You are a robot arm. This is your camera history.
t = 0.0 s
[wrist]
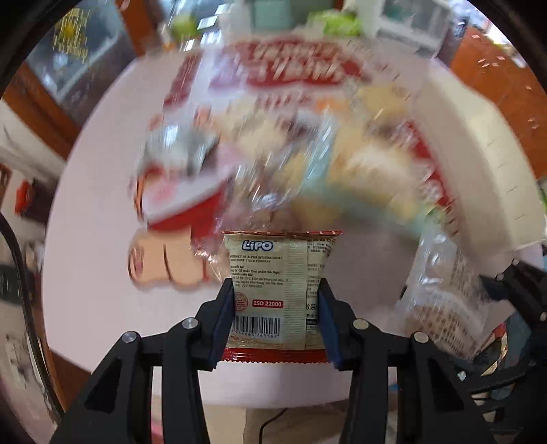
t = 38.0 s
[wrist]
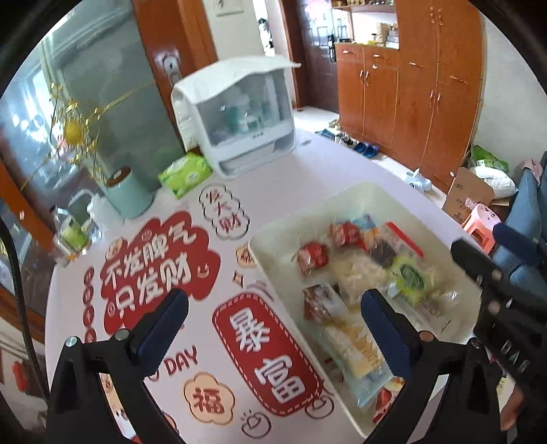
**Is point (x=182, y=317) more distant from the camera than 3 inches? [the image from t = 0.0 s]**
Yes

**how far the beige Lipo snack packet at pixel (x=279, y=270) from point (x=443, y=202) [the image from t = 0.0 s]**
10.3 inches

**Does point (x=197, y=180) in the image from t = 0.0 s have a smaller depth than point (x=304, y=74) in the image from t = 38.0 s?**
Yes

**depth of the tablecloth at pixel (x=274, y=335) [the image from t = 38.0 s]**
10.8 inches

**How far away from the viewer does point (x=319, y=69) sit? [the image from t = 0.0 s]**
12.1 inches

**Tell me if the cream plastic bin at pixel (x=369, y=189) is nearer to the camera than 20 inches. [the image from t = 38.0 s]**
Yes

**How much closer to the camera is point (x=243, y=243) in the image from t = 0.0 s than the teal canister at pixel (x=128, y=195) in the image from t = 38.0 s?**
13.7 inches

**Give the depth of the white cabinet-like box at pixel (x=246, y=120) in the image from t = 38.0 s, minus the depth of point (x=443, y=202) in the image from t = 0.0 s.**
9.1 inches

